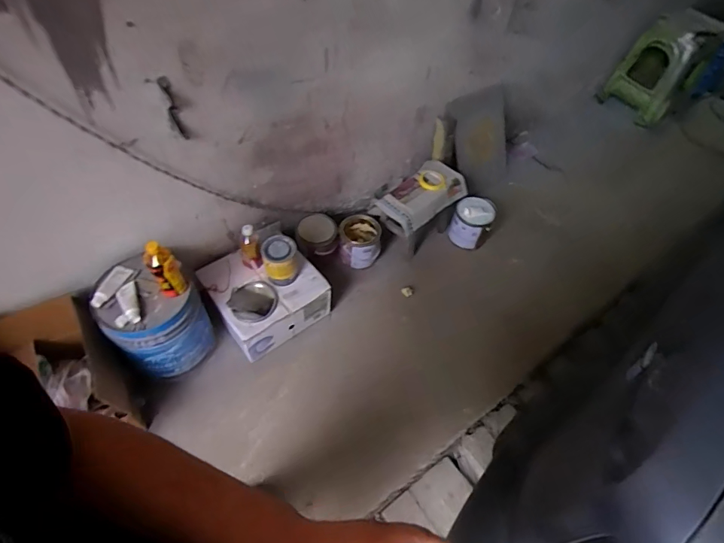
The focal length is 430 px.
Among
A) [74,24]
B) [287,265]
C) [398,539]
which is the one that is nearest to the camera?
[398,539]

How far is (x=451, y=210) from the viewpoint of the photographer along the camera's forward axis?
1781 millimetres

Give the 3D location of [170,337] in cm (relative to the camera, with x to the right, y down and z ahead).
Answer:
(-53.8, 18.5, 120.6)

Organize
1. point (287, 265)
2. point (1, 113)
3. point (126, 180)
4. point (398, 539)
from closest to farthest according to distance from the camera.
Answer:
point (398, 539) → point (1, 113) → point (126, 180) → point (287, 265)

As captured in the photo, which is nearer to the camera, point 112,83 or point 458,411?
point 112,83

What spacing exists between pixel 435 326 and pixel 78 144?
1.222m

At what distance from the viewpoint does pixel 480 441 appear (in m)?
1.384

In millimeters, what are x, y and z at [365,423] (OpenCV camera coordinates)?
(11, 500, 1408)

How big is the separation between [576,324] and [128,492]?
145.4 cm

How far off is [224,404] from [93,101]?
0.899m

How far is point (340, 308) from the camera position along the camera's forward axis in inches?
63.08

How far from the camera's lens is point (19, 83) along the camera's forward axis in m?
0.838

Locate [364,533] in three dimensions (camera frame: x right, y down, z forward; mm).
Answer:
(2, 216, 354)

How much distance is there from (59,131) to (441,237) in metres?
1.405

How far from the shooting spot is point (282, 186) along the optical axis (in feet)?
4.763

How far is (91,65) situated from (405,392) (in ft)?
4.087

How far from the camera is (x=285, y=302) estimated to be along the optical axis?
1416 mm

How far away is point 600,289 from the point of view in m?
1.451

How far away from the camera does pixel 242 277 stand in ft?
4.691

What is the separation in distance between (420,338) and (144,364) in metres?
0.910

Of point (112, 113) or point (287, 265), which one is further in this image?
point (287, 265)

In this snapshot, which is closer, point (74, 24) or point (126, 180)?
point (74, 24)

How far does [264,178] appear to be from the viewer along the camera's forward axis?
54.43 inches
